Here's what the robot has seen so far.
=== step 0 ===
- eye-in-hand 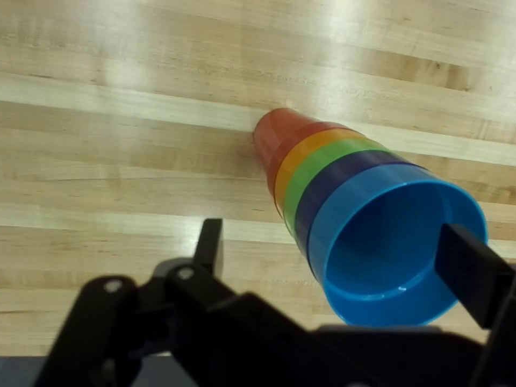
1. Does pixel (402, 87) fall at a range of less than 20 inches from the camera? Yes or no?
yes
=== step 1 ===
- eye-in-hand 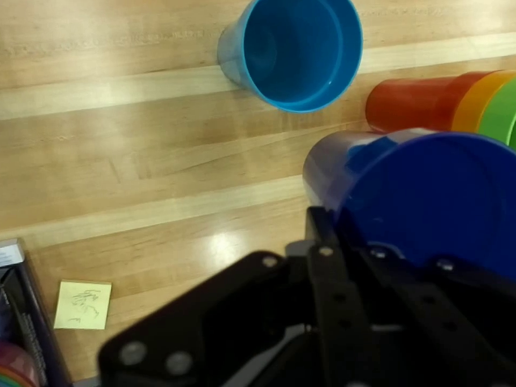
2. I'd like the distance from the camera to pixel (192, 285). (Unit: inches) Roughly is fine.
18 inches
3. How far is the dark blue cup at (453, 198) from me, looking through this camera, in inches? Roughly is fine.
8 inches
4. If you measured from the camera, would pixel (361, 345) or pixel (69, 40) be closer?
pixel (361, 345)
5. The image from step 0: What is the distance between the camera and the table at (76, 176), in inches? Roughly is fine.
16 inches
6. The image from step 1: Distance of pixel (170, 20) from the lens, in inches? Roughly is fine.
15 inches
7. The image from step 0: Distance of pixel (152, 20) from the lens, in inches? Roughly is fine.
15 inches
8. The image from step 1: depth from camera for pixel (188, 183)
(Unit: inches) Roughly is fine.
17 inches
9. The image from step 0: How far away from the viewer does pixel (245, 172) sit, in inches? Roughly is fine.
17 inches
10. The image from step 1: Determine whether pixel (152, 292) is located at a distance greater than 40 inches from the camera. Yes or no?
no
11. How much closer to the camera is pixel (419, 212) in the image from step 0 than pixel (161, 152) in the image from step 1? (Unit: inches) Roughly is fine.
6 inches
